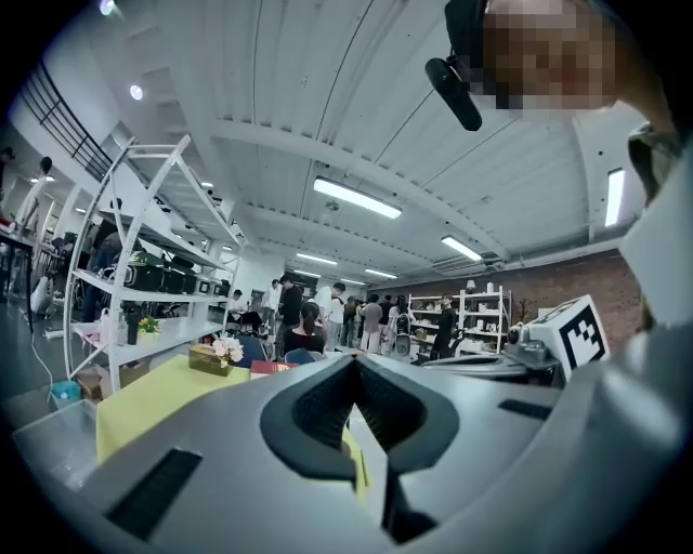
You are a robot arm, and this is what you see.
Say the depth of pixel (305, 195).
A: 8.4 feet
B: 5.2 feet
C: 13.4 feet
A: 8.4 feet
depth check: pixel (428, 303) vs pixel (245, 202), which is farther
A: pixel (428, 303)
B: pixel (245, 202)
A: pixel (428, 303)
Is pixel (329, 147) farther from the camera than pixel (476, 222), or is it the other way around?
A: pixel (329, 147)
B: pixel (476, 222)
B: pixel (476, 222)
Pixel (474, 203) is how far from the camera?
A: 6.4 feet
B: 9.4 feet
A: 6.4 feet
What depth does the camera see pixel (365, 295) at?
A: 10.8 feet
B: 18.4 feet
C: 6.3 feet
B: 18.4 feet
